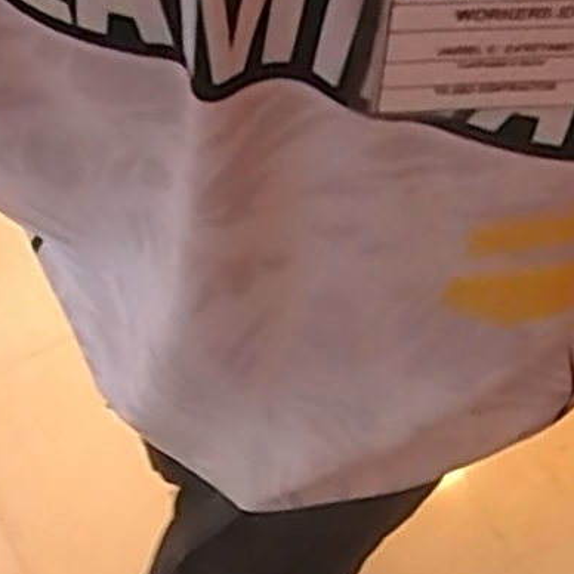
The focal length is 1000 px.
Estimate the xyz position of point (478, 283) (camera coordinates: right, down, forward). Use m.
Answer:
(0.065, -0.001, 0.339)

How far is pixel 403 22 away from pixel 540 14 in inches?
1.21

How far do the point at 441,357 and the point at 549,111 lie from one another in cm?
15.6

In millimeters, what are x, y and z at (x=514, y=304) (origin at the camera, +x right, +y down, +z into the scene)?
(79, 6, 348)

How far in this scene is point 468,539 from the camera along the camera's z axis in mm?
1382

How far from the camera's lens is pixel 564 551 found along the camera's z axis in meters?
1.372

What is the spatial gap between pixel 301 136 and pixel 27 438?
4.295ft

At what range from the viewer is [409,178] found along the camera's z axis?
28.8cm

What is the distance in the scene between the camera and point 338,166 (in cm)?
29.1

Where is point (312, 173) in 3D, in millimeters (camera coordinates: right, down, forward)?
(8, -33, 296)

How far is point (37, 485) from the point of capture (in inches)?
57.52

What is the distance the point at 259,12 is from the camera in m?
0.244

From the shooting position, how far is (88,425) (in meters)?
1.535

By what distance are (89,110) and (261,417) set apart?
0.213 meters

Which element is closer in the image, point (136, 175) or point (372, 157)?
point (372, 157)

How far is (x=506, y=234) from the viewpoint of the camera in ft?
1.010

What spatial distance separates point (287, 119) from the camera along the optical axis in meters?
0.277

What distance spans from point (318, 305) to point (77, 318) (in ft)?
0.706

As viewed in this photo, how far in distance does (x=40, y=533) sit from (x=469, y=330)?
3.840ft

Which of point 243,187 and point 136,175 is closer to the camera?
point 243,187
